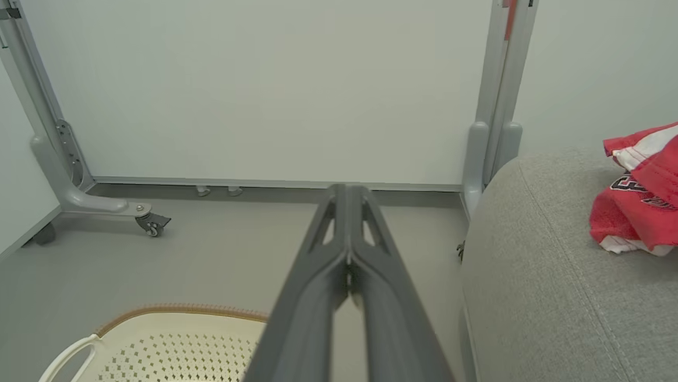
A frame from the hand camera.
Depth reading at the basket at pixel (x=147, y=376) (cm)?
55.7 centimetres.

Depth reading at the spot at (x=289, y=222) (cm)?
90.4 centimetres.

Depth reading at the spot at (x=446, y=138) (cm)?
81.8 centimetres.

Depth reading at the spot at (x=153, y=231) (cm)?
86.1 centimetres.

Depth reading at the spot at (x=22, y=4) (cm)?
73.6 centimetres.

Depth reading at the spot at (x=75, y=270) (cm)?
80.6 centimetres.

